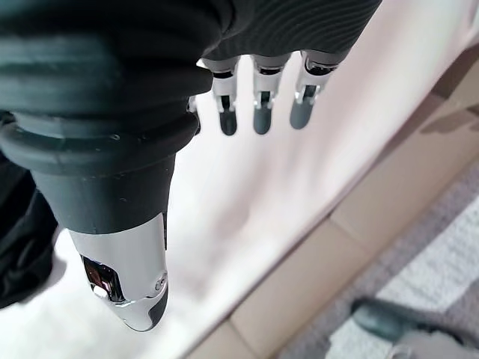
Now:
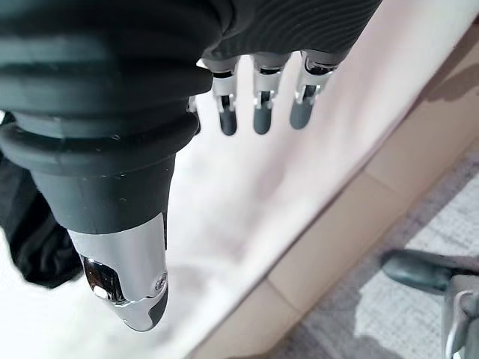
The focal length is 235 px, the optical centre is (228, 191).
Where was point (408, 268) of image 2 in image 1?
[377, 318]
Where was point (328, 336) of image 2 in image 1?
out of view
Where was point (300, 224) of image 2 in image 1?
[265, 265]
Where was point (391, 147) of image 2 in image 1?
[355, 198]
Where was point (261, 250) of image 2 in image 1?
[223, 289]
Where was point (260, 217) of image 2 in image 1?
[223, 254]
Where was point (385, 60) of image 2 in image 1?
[347, 119]
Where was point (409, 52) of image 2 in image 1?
[368, 115]
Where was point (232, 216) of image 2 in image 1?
[194, 252]
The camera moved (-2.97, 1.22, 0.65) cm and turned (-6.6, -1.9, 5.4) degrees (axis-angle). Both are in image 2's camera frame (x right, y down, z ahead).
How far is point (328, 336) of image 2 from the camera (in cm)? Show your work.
Same point in image 1: out of view, so can't triangulate
Depth ≈ 52.5 cm
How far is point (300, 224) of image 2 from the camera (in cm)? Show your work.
Same point in image 1: (265, 265)
Lens distortion: small
Corrected for the turn = (265, 265) rotated by (6.6, 1.9, -5.4) degrees = (277, 233)
Disparity in x = 277 − 300 = -23 px
Pixels from centre = 277 − 228 = 49 px
Depth = (focal length × move right − pixels from centre × move ahead) / disparity = (235 × (-2.97) − 49 × 0.65) / (-23) = (-697.95 − 31.85) / (-23) = -729.8 / (-23) = 31.7 cm
